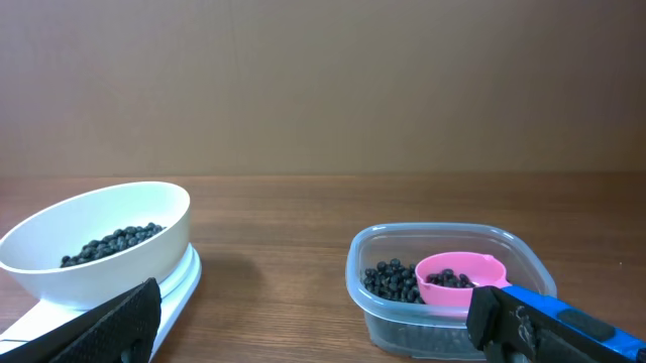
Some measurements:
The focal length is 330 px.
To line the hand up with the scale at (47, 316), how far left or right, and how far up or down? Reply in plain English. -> The planar move that aligns the end effector with the scale is 26.6 centimeters to the left and 18.0 centimeters down.
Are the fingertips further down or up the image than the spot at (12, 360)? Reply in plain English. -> In the image, the fingertips appear further up.
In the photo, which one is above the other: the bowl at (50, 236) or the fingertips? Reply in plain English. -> The bowl at (50, 236) appears above the fingertips in the photo.
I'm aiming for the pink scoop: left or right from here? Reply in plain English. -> In this image, the pink scoop sits on the gripper's right.
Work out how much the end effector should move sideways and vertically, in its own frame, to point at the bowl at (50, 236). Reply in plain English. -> The alignment correction needed for the bowl at (50, 236) in the gripper's frame is 28.9 centimeters to the left and 12.7 centimeters down.
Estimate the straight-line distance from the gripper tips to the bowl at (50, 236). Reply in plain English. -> From the fingertips, the distance to the bowl at (50, 236) comes to 38.3 centimeters.
